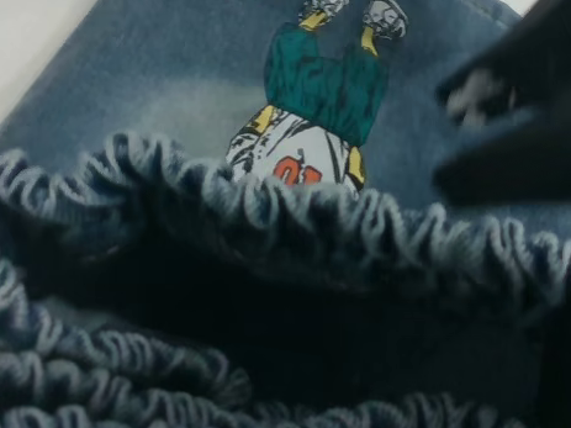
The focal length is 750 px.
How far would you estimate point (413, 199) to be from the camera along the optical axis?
0.369m

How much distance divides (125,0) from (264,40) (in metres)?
0.068

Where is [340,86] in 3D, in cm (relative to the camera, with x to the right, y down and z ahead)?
(2.8, -6.5, 38.1)

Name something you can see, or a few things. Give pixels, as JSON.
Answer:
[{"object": "ruched waistband", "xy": [299, 223]}]

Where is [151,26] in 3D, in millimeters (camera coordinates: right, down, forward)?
(-63, -88, 358)

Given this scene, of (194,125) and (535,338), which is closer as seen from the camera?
(535,338)

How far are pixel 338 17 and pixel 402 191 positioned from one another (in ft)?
0.324

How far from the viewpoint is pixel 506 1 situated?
45.2cm

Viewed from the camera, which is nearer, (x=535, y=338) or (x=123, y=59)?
(x=535, y=338)

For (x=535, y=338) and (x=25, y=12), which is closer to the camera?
(x=535, y=338)

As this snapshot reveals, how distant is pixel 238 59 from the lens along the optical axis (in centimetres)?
36.8

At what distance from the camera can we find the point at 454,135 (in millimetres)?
386

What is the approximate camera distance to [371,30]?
39.5 cm

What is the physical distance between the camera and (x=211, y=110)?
35.4 cm

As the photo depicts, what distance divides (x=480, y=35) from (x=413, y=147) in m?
0.079

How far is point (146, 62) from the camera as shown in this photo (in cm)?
35.1

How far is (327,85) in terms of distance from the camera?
0.379m

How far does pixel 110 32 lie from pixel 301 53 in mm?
92
